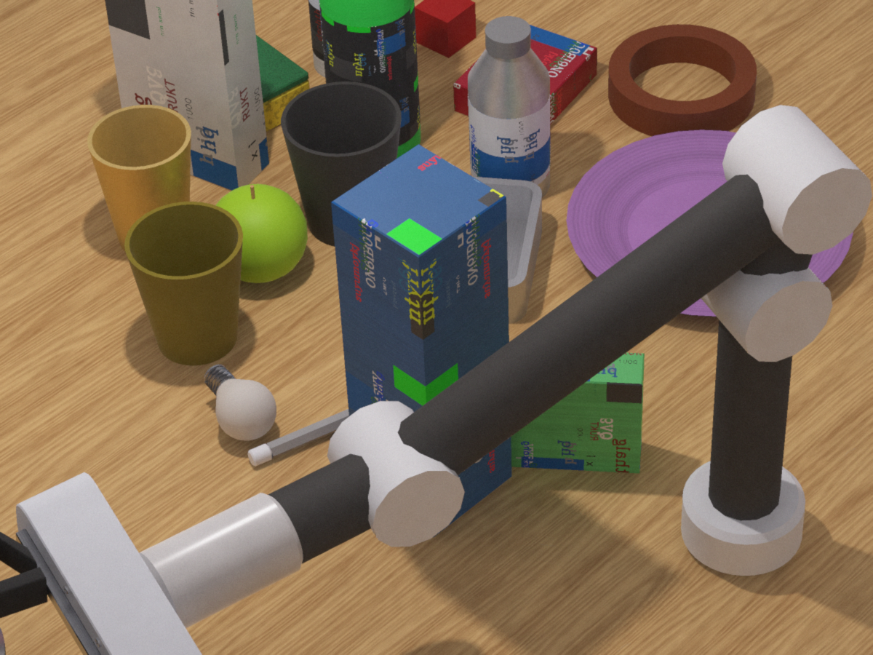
Along its longest axis, the cup at (190, 302) measures 0.10 metres.
For the bulb versus the roll of tape, closer to the camera is the bulb.
The cup at (190, 302) has a width of 0.07 metres.
The z-distance from the camera to the cup at (190, 302) is 1.52 metres.
From the bulb at (241, 404) to the roll of tape at (682, 50) it is 0.48 metres.
The breadth of the roll of tape is about 0.11 metres.
